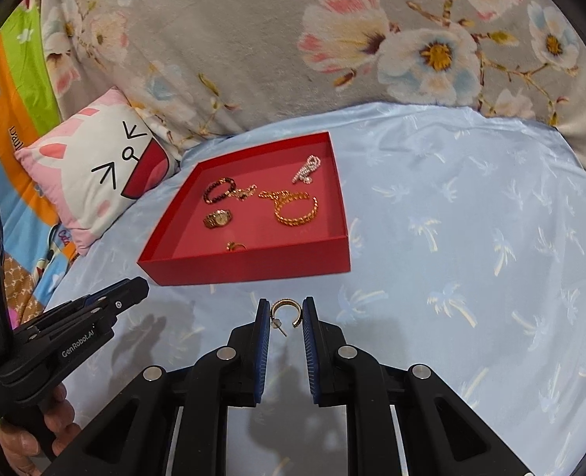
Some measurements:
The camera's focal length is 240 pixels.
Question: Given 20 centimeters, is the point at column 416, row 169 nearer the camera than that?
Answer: No

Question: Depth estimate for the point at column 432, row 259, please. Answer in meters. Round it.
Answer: 0.22 meters from the camera.

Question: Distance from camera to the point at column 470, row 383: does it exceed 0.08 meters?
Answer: Yes

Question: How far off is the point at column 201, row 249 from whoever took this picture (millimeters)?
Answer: The depth is 309 millimeters.

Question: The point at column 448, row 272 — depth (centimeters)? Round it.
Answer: That's 20 centimeters.

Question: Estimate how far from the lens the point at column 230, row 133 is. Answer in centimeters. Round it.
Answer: It's 55 centimeters away.

